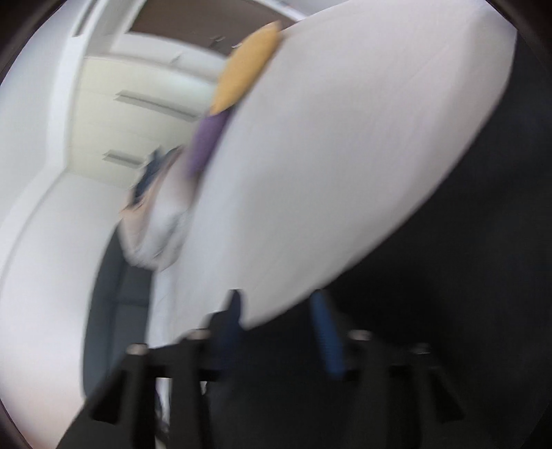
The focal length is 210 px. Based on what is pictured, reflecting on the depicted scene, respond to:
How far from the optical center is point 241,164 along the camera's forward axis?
377 millimetres

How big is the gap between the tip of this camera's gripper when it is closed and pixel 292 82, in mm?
317

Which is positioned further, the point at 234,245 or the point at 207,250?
the point at 207,250

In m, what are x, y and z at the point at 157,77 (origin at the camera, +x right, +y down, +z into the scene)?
(-1.208, -1.618, 1.412)

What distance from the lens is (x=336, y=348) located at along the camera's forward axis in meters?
0.068

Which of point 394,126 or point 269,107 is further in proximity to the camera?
point 269,107

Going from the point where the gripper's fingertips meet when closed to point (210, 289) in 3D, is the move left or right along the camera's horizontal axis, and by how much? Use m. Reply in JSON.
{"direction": "left", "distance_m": 0.124}

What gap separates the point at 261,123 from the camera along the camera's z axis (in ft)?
1.125

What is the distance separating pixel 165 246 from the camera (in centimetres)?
111.7

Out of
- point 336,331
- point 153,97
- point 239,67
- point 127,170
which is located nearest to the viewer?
point 336,331

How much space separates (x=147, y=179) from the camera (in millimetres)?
968

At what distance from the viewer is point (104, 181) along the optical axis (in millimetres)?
2017

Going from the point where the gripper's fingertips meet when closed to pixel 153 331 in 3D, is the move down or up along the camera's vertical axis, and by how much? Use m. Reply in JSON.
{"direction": "down", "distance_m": 0.530}

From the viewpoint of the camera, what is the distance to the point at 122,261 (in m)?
1.518

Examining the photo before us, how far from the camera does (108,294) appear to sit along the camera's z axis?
4.160ft

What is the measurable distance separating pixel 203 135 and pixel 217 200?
0.572 meters

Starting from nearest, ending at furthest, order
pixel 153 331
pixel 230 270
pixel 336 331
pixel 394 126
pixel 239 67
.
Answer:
pixel 336 331, pixel 394 126, pixel 230 270, pixel 239 67, pixel 153 331

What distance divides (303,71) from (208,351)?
346mm

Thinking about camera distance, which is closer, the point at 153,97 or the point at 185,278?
the point at 185,278

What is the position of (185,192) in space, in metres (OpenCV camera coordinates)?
(-0.448, -0.222, 0.943)

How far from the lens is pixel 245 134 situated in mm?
416

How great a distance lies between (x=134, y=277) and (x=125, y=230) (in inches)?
29.61

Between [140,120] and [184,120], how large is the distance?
0.531m

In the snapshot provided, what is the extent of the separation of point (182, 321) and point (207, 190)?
43.5 cm

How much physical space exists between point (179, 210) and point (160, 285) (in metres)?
0.612

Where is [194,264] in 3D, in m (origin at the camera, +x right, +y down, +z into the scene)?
(-0.235, 0.074, 0.561)

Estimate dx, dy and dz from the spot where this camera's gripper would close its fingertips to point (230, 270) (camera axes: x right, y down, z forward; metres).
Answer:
(-0.069, 0.010, 0.171)
